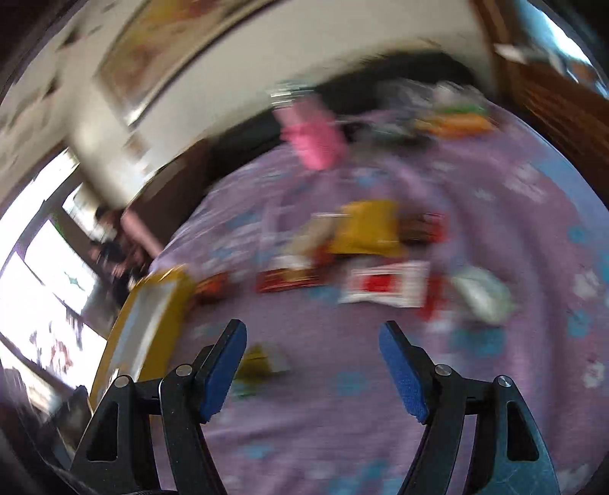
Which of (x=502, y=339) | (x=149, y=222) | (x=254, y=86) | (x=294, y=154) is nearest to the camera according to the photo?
(x=502, y=339)

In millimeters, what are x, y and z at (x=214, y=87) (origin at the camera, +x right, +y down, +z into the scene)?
(-744, -1361, 1336)

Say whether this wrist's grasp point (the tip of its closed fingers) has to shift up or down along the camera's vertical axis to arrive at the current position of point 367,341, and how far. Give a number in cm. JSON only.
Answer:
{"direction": "down", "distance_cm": 3.1}

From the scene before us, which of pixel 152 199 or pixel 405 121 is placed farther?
pixel 152 199

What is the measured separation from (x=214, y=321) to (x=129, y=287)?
2437 mm

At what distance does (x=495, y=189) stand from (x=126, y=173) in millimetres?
3281

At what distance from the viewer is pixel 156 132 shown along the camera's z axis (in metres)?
1.668

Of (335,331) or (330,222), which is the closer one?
(335,331)

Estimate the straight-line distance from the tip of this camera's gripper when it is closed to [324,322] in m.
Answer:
0.094

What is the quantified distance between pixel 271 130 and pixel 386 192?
4.574ft

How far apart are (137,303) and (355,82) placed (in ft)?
4.830

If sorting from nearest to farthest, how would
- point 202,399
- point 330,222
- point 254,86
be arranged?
point 202,399
point 330,222
point 254,86

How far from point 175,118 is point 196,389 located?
2.317 m

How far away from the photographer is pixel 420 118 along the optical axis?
32.8 cm

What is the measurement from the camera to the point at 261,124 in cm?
137.4

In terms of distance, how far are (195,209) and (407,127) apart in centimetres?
157.6

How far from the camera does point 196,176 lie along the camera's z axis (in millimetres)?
1547

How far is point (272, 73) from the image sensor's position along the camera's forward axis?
1.241 m

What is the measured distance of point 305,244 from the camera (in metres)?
0.281

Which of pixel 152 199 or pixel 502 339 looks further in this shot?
pixel 152 199

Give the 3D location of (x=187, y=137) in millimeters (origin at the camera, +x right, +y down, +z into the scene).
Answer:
(-1126, -1140, 1712)

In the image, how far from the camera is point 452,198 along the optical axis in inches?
9.01

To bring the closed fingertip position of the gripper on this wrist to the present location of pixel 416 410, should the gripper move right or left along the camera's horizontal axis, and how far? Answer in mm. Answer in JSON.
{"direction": "right", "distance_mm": 36}

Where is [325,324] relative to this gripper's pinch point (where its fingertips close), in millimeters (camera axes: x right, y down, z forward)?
(13, 23, 88)

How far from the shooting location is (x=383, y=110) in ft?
1.593

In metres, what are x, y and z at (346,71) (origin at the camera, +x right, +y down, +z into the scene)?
(0.226, -1.195, 1.096)

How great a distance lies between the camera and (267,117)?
1.336m
